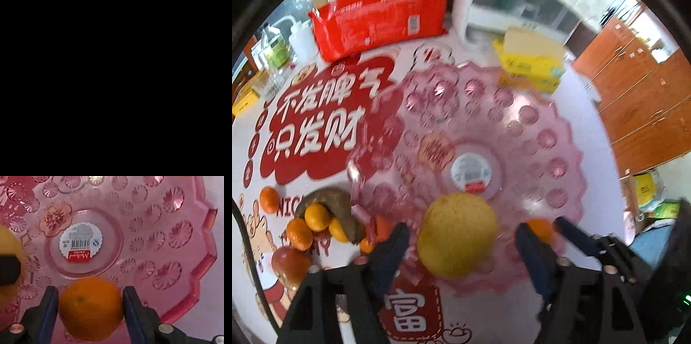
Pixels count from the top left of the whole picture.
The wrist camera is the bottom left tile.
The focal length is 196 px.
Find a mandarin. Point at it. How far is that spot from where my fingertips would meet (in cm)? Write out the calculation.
Where the fingertips would meet: pixel (91, 294), depth ~ 12.9 cm
Mandarin: pixel (91, 310), depth ~ 9.7 cm
Forward = object depth - fingertip depth = 9.7 - 12.9 = -3.2 cm
Right of the fingertips ~ 0.0 cm
Down from the fingertips ~ -0.1 cm
Straight-line distance = sqrt(forward**2 + right**2 + down**2) = sqrt((-3.2)**2 + 0.0**2 + (-0.1)**2) = 3.2 cm
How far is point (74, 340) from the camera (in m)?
0.13
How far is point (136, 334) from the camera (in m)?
0.08
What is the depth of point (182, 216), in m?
0.17
